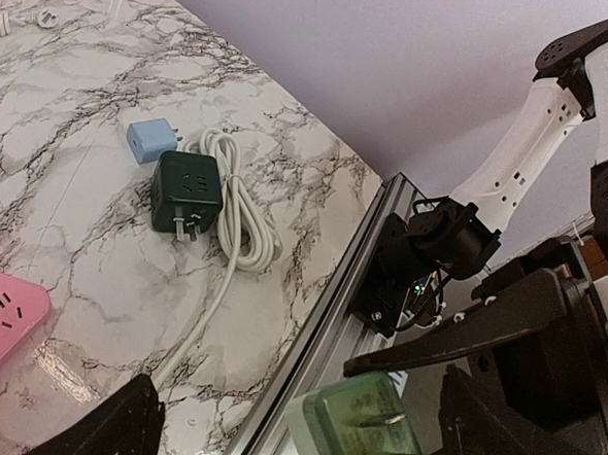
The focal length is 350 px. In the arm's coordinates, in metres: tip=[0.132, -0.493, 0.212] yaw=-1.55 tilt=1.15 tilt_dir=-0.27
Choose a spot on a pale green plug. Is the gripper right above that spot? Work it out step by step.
Pale green plug: pixel (357, 424)
Spot straight below the gripper: (299, 396)
Error right in the image ~ 0.012 m
Error up in the image ~ -0.009 m
Image right, in the arm's axes = (cos(yaw), sin(yaw)) = (cos(-1.55), sin(-1.55)) = (0.021, -1.000)
Image up, in the arm's axes = (-sin(yaw), cos(yaw)) = (1.000, 0.021)
Move = error right * image right + error up * image up = 0.012 * (0.021, -1.000) + (-0.009) * (1.000, 0.021) = (-0.009, -0.012) m
Target = tip + move = (0.132, -0.493) + (-0.009, -0.012) = (0.123, -0.505) m
Distance to move = sqrt((-0.009)**2 + (-0.012)**2) = 0.015 m
Lined up (within 0.02 m)? 0.015 < 0.02, so yes
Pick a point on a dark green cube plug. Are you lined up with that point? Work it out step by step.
Dark green cube plug: pixel (183, 191)
Spot straight below the gripper: (299, 396)
Error right in the image ~ -0.022 m
Error up in the image ~ 0.174 m
Image right, in the arm's axes = (cos(yaw), sin(yaw)) = (cos(-1.55), sin(-1.55)) = (0.021, -1.000)
Image up, in the arm's axes = (-sin(yaw), cos(yaw)) = (1.000, 0.021)
Move = error right * image right + error up * image up = -0.022 * (0.021, -1.000) + 0.174 * (1.000, 0.021) = (0.174, 0.026) m
Target = tip + move = (0.132, -0.493) + (0.174, 0.026) = (0.306, -0.467) m
Distance to move = sqrt(0.174**2 + 0.026**2) = 0.176 m
Lined up (within 0.02 m)? 0.176 >= 0.02, so no
